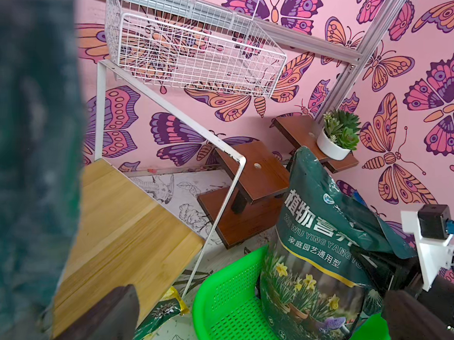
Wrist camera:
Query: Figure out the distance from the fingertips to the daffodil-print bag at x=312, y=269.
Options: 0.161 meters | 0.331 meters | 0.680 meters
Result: 0.331 meters
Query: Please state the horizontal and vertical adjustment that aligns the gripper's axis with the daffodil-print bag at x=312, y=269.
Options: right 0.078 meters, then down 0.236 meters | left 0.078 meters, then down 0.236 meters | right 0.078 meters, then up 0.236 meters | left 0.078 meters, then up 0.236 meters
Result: right 0.078 meters, then down 0.236 meters
